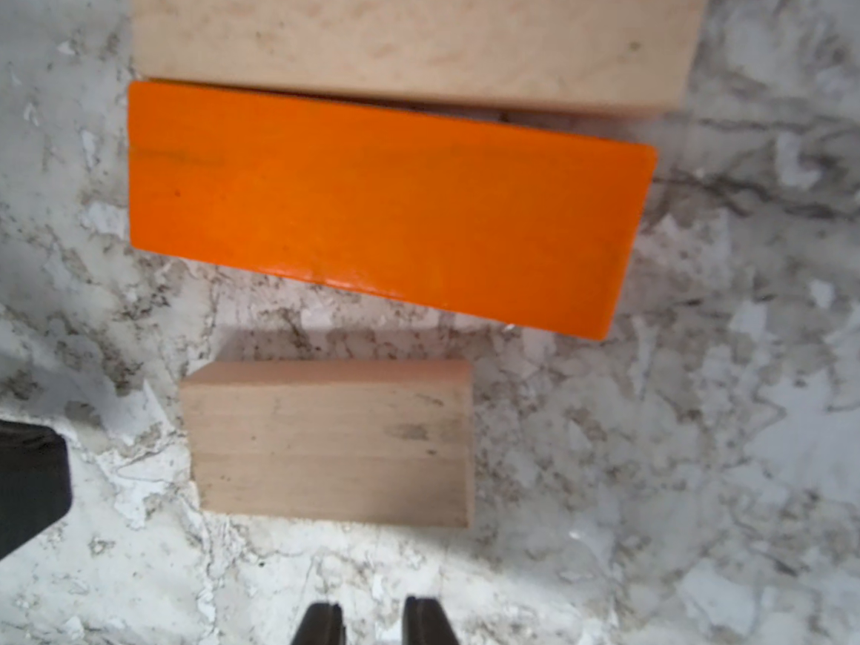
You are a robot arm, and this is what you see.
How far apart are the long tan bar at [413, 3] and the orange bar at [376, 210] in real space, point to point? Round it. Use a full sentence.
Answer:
The Euclidean distance from the long tan bar at [413, 3] to the orange bar at [376, 210] measures 3 cm.
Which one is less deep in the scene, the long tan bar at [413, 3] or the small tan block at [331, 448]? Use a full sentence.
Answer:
Between the small tan block at [331, 448] and the long tan bar at [413, 3], the nearer to the camera turns out to be the long tan bar.
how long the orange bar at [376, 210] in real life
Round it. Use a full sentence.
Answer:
The overall length of the orange bar at [376, 210] works out to 9 cm.
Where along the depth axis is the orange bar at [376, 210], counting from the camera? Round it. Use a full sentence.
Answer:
In camera coordinates, the orange bar at [376, 210] has a depth of 8 cm.
